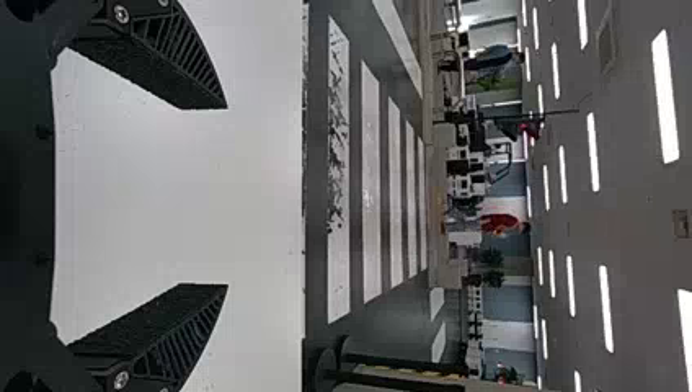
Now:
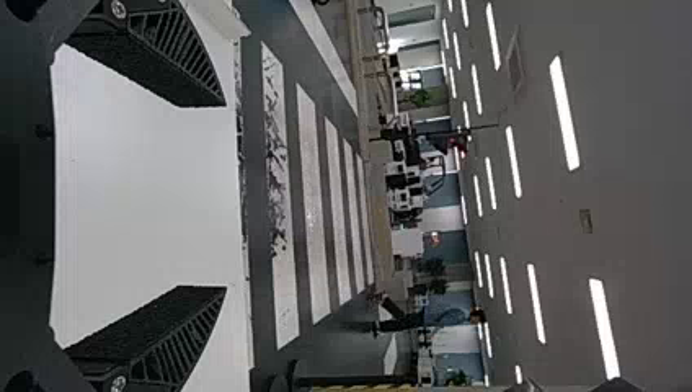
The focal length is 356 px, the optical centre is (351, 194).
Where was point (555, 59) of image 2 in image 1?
[660, 34]
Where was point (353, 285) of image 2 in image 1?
[406, 268]
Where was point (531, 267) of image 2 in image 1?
[603, 269]
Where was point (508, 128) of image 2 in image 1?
[590, 114]
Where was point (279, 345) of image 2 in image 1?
[330, 319]
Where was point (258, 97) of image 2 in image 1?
[323, 72]
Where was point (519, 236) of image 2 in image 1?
[592, 233]
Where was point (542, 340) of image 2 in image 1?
[609, 348]
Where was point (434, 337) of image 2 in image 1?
[486, 330]
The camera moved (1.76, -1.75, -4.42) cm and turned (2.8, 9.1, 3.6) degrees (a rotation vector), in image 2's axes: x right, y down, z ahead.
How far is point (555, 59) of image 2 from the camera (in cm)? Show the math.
In image 1: (660, 34)
Lens distortion: small
Corrected for the turn = (660, 34) rotated by (-2.8, -9.1, -3.6) degrees = (559, 55)
Shift in x = 559 - 555 = 4 px, too small to triangulate
Depth by eye ≈ 389.2 cm
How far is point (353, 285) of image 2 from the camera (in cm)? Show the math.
In image 1: (406, 268)
Lens distortion: small
Corrected for the turn = (406, 268) rotated by (-2.8, -9.1, -3.6) degrees = (354, 283)
Shift in y = 283 - 285 = -2 px, too small to triangulate
Depth by eye ≈ 476.9 cm
